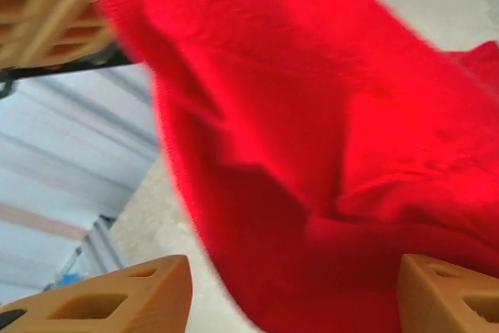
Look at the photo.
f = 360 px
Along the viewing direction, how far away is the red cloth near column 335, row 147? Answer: ~0.088 metres.
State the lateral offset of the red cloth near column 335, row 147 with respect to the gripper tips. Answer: Right: 0.010 metres.
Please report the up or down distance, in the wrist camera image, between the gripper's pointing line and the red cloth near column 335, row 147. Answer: Up: 0.032 metres.
